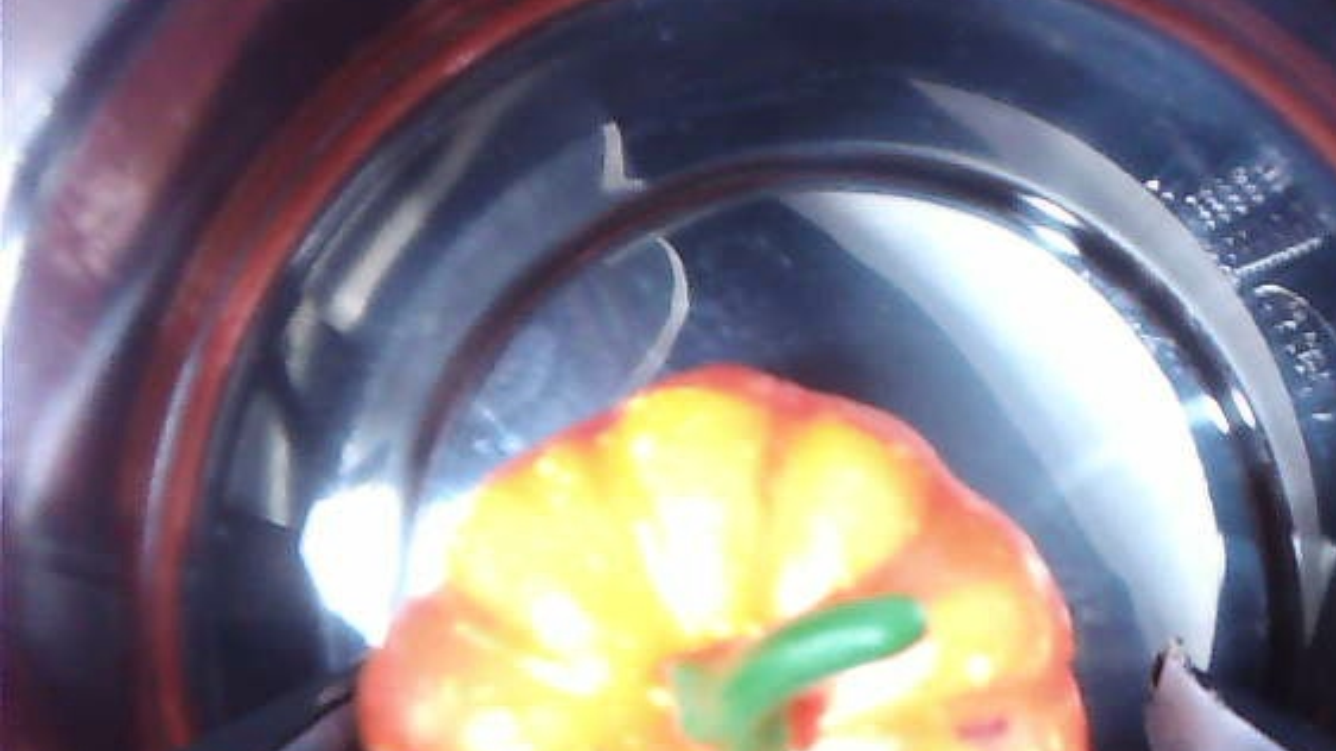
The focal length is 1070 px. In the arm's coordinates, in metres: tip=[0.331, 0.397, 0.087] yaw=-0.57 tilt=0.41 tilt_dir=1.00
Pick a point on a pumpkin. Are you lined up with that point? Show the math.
Pumpkin: pixel (726, 718)
Going straight down, the gripper lands at: (778, 681)
Offset right in the image ~ -0.005 m
Offset up in the image ~ 0.004 m
Image right, in the arm's axes = (cos(yaw), sin(yaw)) = (cos(-0.57), sin(-0.57)) = (0.842, -0.540)
Image up, in the arm's axes = (-sin(yaw), cos(yaw)) = (0.540, 0.842)
Move = offset right * image right + offset up * image up = -0.005 * (0.842, -0.540) + 0.004 * (0.540, 0.842) = (-0.002, 0.006) m
Goal = tip + move = (0.331, 0.397) + (-0.002, 0.006) = (0.329, 0.403) m
Distance to move = sqrt((-0.002)**2 + 0.006**2) = 0.006 m
Lined up (within 0.02 m)? 0.006 < 0.02, so yes
